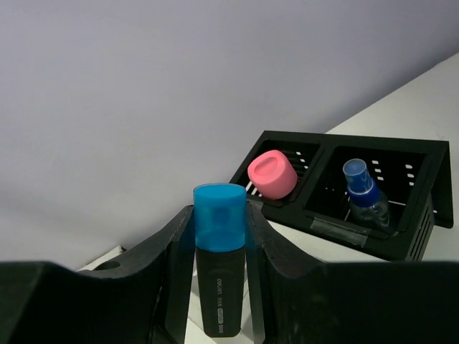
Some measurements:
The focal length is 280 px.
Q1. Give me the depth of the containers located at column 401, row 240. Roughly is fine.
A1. 7 inches

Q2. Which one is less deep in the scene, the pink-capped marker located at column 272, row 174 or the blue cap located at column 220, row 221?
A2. the blue cap

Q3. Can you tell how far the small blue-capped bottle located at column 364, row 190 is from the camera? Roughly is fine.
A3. 9 inches

